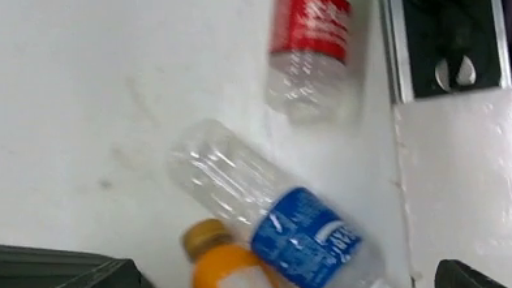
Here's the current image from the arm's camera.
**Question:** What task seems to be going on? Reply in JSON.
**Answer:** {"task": "picking up bottles"}

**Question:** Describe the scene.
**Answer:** Several plastic bottles lie on a pale surface, some of them clear with coloured labels and one orange. A dark recess with a metallic frame is at the top right, and dark gripper fingers show at the bottom edges.

**Question:** Compute the distance along the gripper's forward axis from the finger tips to the red-label bottle at x=310, y=20. Report lengths in inches. Roughly is fine. Return JSON.
**Answer:** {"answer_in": 10}

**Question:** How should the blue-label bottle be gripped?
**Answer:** Gently, around its middle.

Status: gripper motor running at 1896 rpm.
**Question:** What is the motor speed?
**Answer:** The gripper motor is running at 1896 rpm.

